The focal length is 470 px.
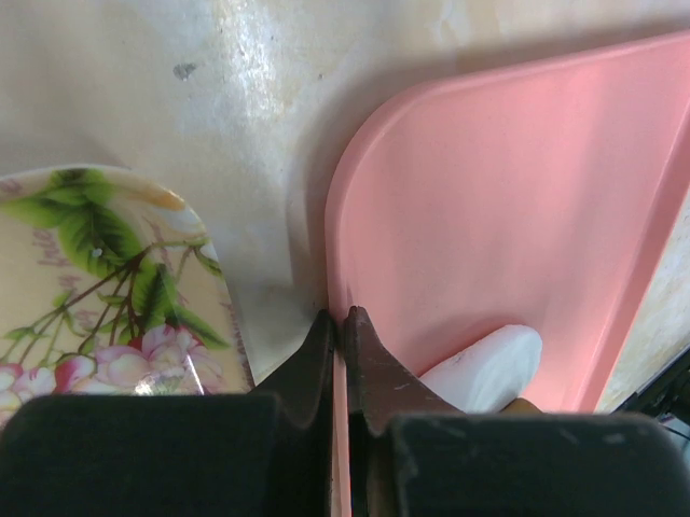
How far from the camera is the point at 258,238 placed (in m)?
0.124

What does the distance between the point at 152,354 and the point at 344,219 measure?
2.43 inches

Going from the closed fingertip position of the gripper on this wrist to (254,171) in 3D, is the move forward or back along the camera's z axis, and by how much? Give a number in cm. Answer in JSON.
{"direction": "back", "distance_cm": 3.5}

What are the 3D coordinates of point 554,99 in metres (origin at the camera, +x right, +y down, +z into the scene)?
(0.075, -0.057, 0.166)

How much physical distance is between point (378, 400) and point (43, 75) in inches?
3.23

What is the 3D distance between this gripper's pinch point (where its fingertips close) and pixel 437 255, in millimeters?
44

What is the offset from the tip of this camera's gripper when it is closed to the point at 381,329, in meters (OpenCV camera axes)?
(0.013, 0.006, 0.019)

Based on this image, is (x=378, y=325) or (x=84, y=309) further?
(x=378, y=325)

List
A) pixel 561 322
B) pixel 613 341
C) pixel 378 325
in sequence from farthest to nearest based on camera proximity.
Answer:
pixel 613 341
pixel 561 322
pixel 378 325

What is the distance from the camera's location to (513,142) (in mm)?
164

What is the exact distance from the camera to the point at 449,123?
5.55 inches

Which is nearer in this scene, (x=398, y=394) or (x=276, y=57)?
(x=398, y=394)

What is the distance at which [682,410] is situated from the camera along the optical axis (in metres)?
0.495

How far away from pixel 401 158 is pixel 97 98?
80 millimetres

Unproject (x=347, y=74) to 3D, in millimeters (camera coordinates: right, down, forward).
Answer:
(1, -46, 117)

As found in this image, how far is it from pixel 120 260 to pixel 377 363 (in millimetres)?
60

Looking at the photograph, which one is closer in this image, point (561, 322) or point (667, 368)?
point (561, 322)

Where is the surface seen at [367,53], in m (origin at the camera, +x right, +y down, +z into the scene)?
(0.006, -0.052, 0.117)

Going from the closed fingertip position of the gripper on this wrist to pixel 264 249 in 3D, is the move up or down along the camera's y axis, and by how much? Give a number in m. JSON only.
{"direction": "up", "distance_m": 0.022}

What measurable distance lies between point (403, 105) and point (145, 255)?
76mm

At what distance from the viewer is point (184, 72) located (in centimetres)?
9.5

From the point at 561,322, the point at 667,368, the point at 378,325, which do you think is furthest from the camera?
the point at 667,368

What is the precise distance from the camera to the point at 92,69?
0.282 ft

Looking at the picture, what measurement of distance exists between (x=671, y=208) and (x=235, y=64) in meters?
0.273

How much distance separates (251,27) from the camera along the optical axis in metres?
0.099

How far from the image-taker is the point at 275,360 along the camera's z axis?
14.9 cm

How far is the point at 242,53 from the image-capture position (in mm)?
100
